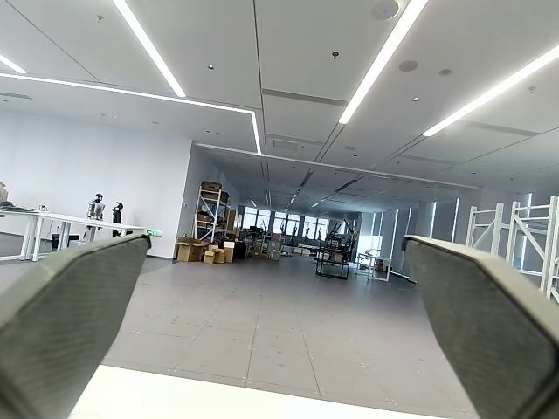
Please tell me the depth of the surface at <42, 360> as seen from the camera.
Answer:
Somewhere near 50 millimeters.
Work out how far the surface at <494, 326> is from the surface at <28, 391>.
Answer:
Somewhere around 91 millimeters.
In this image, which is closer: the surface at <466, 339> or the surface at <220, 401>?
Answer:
The surface at <466, 339> is closer to the camera.
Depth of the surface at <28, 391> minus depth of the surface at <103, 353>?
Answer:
I'd say -24 millimeters.
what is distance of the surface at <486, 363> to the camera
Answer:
Approximately 57 millimeters.
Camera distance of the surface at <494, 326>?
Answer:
55 millimeters or so.
